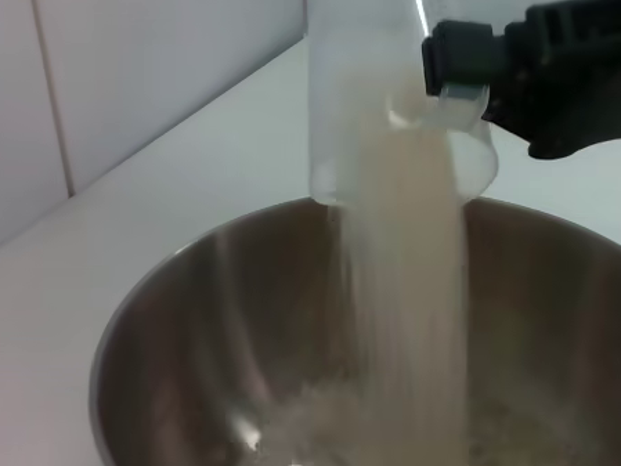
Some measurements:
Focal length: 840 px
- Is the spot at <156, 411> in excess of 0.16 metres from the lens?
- yes
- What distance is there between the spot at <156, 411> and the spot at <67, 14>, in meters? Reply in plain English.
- Estimated: 0.309 metres.
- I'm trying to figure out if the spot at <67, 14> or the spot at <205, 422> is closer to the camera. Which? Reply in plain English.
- The spot at <205, 422>, it seems.
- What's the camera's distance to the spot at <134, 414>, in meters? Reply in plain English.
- It's about 0.306 metres away.
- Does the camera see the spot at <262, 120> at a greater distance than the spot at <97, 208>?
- yes
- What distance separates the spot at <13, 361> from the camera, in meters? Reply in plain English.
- 0.439 metres, roughly.
